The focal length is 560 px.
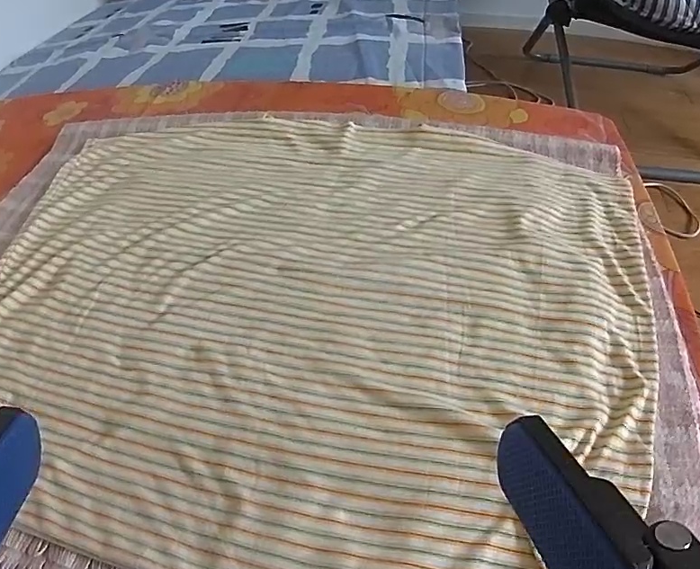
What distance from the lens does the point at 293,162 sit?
21.33 inches

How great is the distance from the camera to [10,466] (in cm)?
8.9

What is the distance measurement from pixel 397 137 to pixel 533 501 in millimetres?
512

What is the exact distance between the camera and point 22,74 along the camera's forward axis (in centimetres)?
95.1

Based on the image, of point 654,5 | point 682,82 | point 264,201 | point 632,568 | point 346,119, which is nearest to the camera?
point 632,568

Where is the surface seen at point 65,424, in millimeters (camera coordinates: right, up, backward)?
(-188, -98, -330)

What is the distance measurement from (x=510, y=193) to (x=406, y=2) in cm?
76.3

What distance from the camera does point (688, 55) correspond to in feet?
5.257

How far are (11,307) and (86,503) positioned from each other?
0.669ft

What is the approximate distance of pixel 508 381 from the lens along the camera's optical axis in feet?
1.182

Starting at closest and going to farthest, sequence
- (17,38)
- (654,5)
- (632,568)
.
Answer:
(632,568) → (654,5) → (17,38)

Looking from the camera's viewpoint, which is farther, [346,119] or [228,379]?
[346,119]

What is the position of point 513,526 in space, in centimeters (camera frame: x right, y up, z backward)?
(9.8, -13.9, -28.9)

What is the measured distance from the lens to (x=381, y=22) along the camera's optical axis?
3.074ft

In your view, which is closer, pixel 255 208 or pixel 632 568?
pixel 632 568

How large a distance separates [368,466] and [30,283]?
1.063 ft

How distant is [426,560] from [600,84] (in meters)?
1.543

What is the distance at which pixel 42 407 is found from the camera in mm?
338

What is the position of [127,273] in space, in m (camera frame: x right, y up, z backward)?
(-0.183, 0.008, -0.432)

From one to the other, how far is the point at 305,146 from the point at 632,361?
37.9 centimetres

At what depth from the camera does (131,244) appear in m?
0.457

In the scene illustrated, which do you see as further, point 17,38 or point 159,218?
point 17,38

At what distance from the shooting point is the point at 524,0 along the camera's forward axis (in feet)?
5.544
